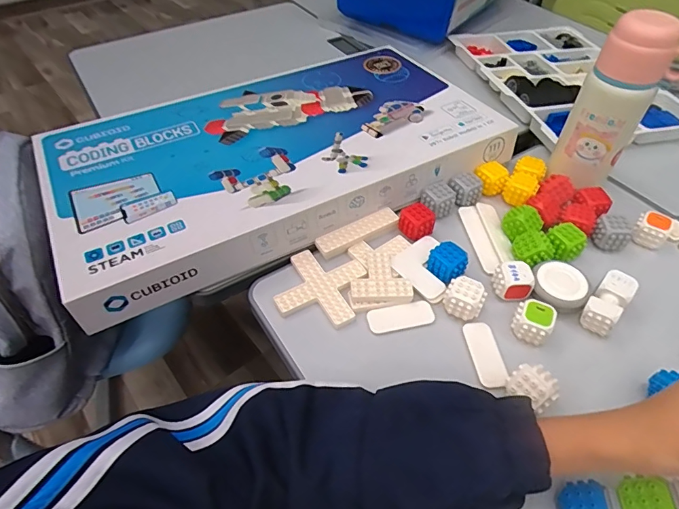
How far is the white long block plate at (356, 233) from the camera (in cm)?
50.2
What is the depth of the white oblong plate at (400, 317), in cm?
44.2
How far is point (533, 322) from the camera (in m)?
0.41
